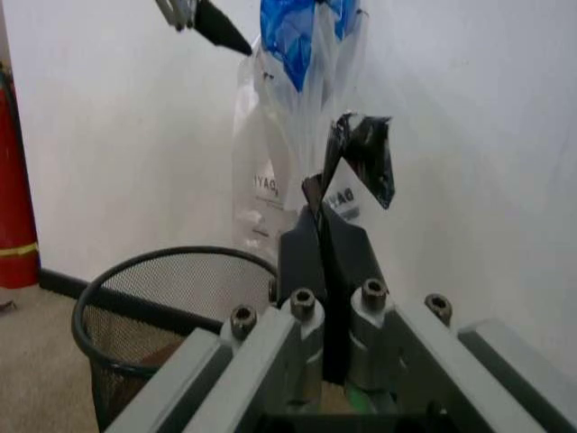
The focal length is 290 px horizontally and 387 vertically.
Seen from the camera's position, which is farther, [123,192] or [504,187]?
[123,192]

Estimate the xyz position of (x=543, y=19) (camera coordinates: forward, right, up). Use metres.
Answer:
(0.420, 0.373, 0.214)

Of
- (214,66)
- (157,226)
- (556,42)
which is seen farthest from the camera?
(157,226)

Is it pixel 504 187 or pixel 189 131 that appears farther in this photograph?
pixel 189 131

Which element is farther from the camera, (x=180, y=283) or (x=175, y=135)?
(x=175, y=135)

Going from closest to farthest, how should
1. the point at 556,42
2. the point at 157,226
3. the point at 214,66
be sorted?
the point at 556,42, the point at 214,66, the point at 157,226

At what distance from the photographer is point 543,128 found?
1.453 feet

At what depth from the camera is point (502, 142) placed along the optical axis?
18.14 inches

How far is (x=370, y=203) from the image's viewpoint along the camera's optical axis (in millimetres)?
531

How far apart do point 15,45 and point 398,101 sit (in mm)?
898

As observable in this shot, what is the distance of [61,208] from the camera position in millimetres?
769

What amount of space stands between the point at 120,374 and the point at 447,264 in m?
0.51

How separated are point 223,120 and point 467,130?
0.44 metres

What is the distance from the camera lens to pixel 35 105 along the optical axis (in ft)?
2.40

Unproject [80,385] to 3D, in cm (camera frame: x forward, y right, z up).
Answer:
(57.4, -40.6, -25.1)

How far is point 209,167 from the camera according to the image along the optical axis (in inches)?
24.15

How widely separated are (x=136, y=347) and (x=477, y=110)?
0.57 meters

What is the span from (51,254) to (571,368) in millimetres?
1189

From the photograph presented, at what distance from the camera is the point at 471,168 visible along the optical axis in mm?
479

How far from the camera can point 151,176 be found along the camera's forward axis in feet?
2.17

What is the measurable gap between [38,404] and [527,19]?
0.94 m

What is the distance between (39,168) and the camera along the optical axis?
766 millimetres

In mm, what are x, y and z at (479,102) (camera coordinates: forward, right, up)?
(460, 307, 136)
